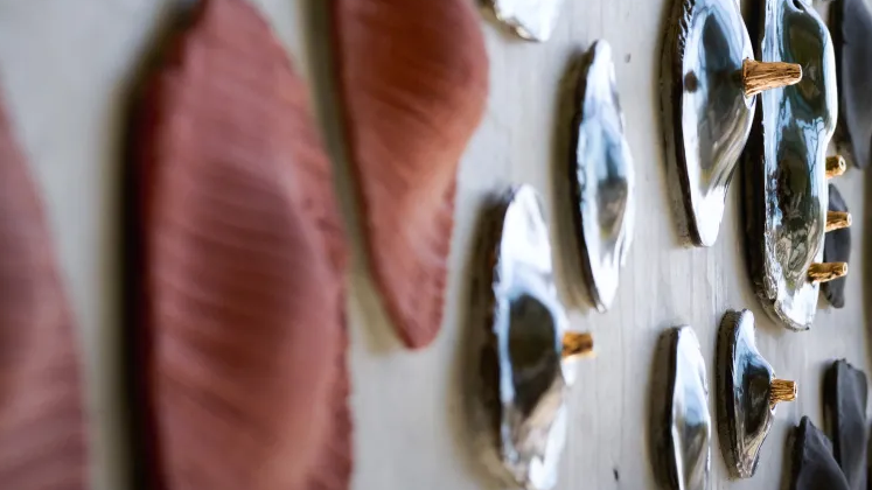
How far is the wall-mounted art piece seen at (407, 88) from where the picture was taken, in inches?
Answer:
The depth of the wall-mounted art piece seen at (407, 88) is 39.6 inches.
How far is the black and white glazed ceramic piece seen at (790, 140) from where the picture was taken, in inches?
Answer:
The depth of the black and white glazed ceramic piece seen at (790, 140) is 59.1 inches.
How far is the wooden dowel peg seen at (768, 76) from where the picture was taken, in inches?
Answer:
The depth of the wooden dowel peg seen at (768, 76) is 54.2 inches.
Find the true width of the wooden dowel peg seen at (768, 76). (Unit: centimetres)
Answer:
The span of the wooden dowel peg seen at (768, 76) from edge to edge is 2.0 centimetres.
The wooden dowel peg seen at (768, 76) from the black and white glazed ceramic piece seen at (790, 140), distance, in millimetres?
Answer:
Straight-line distance, the wooden dowel peg seen at (768, 76) to the black and white glazed ceramic piece seen at (790, 140): 139 millimetres.
